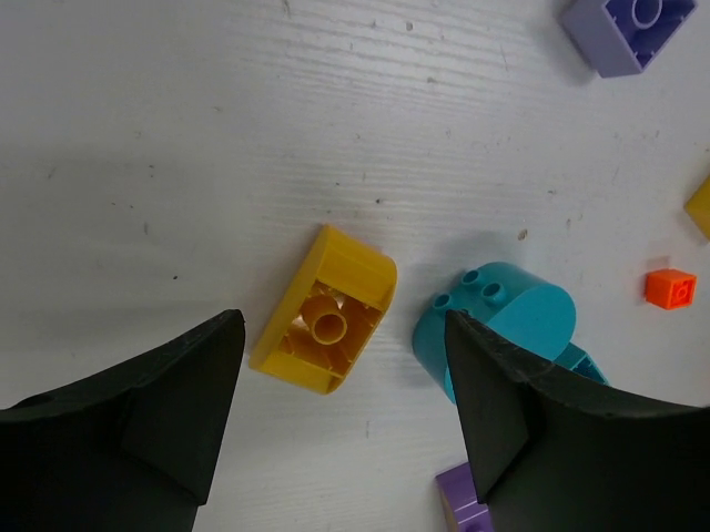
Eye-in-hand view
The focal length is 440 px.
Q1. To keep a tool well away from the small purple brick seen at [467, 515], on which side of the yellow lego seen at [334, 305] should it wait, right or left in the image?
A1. left

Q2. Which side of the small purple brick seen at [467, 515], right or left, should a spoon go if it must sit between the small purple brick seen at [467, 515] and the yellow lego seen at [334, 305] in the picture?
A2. left

